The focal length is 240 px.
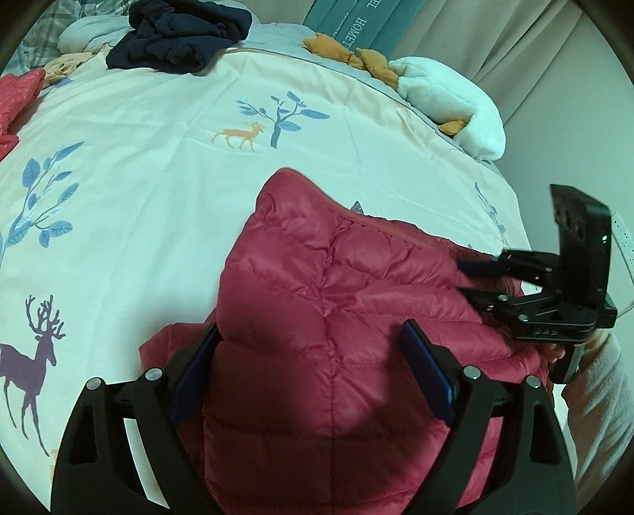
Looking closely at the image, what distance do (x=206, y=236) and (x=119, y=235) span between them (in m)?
0.077

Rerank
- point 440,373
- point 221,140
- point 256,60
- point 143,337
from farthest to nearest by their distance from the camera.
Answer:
point 256,60 → point 221,140 → point 143,337 → point 440,373

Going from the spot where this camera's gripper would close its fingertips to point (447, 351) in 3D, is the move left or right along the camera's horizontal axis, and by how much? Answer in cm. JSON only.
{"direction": "right", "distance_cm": 5.3}

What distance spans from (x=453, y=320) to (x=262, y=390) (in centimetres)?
13.2

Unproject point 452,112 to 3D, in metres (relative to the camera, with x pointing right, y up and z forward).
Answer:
(0.431, 0.454, 0.570)

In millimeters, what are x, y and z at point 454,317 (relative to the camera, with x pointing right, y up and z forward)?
(98, -42, 146)

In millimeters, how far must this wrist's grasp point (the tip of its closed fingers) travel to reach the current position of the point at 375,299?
36

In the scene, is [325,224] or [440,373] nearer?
[440,373]

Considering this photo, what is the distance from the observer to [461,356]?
0.404 feet

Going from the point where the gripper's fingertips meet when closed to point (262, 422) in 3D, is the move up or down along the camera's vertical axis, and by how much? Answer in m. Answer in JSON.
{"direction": "down", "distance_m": 0.028}

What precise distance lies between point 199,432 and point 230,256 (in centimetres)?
8.8

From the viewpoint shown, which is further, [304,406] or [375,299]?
[375,299]

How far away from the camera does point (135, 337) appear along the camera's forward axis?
120 mm

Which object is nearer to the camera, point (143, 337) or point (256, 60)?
point (143, 337)

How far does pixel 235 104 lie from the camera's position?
31.8 centimetres

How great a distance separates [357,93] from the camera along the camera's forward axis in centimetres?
45.1

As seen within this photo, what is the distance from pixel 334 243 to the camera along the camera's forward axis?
0.473 ft

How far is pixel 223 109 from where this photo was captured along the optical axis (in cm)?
29.5

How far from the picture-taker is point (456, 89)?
523 mm

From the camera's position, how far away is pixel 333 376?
96 mm

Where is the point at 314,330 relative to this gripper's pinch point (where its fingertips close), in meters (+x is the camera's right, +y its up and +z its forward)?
(0.000, 0.002, -0.025)

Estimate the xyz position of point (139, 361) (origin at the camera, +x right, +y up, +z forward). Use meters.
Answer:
(-0.110, -0.065, 0.114)

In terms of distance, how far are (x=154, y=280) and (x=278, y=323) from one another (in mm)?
108

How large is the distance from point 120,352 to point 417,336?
6.77 inches

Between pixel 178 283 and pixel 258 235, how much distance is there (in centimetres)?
7.9

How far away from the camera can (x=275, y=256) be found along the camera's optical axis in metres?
0.121

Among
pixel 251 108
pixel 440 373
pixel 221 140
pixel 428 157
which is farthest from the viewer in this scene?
pixel 428 157
